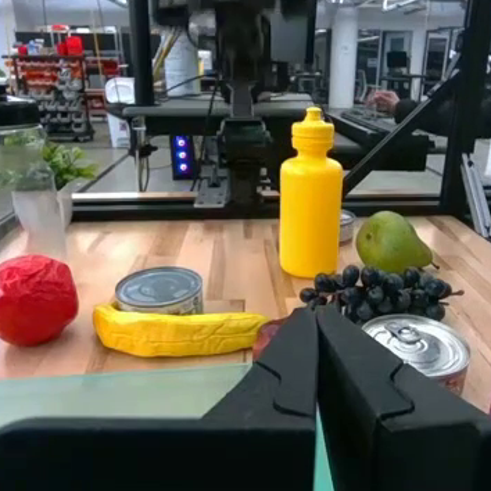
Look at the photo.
Compared to 6 in, is the yellow squeeze bottle wider?
Nope.

how long the yellow squeeze bottle is?
~7.7 in.

i need the depth for the yellow squeeze bottle
~19.4 in.

what is distance between the yellow squeeze bottle at column 312, row 176 and the green pear at column 391, row 248
~5.0 in.

Which is the far one, the green pear or the red ball at column 31, row 289?
The green pear.

